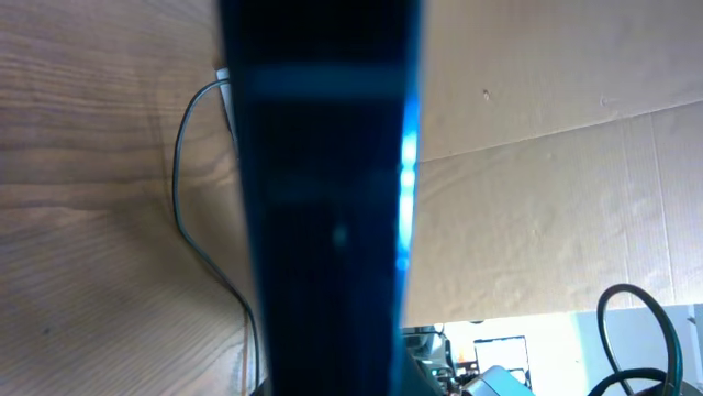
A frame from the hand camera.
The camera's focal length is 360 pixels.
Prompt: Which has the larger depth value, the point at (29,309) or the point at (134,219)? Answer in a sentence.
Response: Looking at the point at (29,309) and the point at (134,219), the one further back is the point at (134,219).

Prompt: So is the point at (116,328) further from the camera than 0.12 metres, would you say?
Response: yep

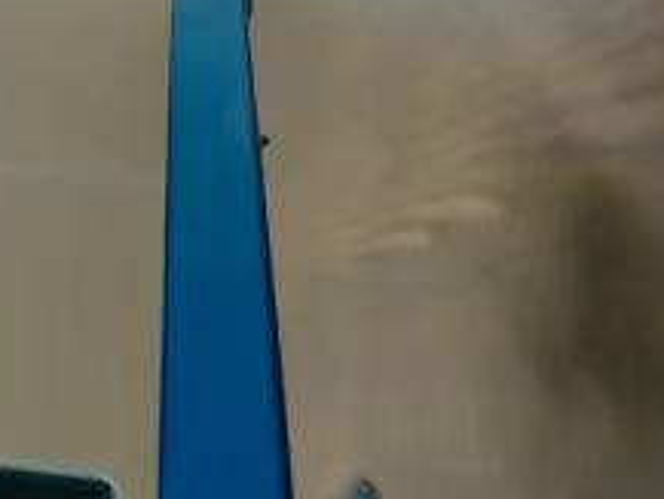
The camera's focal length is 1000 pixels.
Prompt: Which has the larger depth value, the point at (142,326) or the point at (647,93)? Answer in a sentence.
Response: Looking at the point at (142,326) and the point at (647,93), the one further back is the point at (142,326).

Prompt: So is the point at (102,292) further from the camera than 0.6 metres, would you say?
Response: yep

